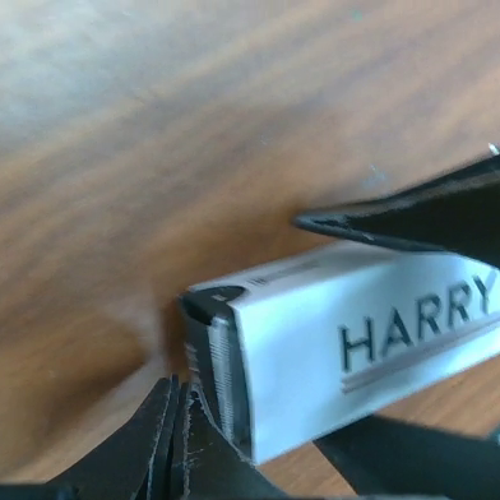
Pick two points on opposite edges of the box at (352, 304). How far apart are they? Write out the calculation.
Actual size: about 5.9 cm
Edge pixels: (326, 246), (396, 399)
Size in pixels = sqrt((396 - 326)^2 + (399 - 246)^2) = 168 px
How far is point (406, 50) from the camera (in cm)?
18.4
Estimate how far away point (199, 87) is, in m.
0.153
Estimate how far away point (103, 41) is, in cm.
13.7
